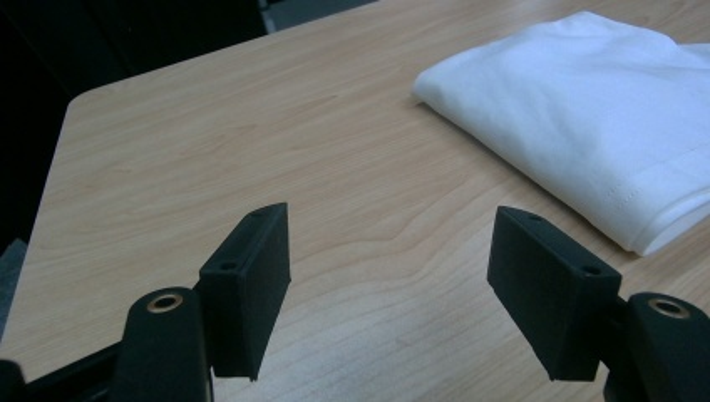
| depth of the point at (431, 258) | 18.1 cm |
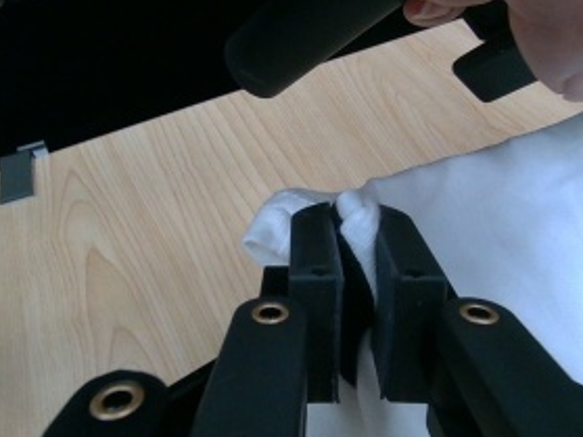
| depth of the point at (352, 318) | 9.1 cm |
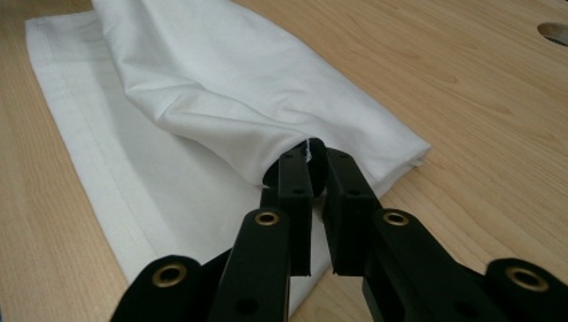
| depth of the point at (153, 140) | 20.9 cm |
